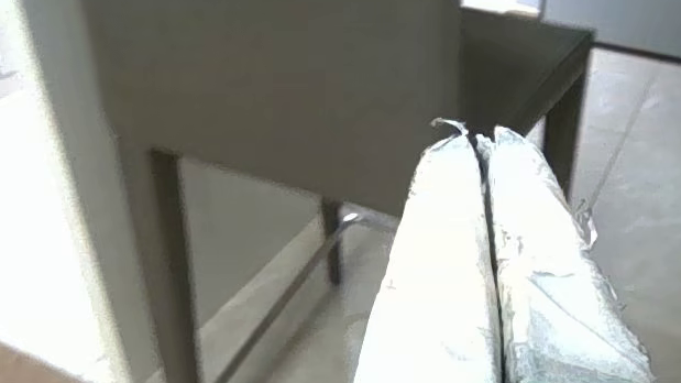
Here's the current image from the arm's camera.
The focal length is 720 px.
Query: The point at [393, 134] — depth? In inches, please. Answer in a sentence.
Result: In camera coordinates, the point at [393, 134] has a depth of 21.8 inches.
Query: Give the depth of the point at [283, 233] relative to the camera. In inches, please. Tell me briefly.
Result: The scene depth at the point at [283, 233] is 56.4 inches.
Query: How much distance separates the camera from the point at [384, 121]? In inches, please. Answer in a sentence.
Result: Seen from the camera, the point at [384, 121] lies at a depth of 21.7 inches.
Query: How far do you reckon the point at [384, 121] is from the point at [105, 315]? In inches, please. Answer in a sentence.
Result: From the point at [384, 121] to the point at [105, 315] it is 26.6 inches.
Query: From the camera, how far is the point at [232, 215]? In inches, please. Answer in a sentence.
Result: The range from the camera to the point at [232, 215] is 49.9 inches.
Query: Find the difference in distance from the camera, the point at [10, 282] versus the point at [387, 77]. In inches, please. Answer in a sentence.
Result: The point at [10, 282] sits deeper in the scene than the point at [387, 77], by 34.2 inches.
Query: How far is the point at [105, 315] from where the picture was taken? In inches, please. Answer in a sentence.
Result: The point at [105, 315] appears at a camera distance of 42.1 inches.
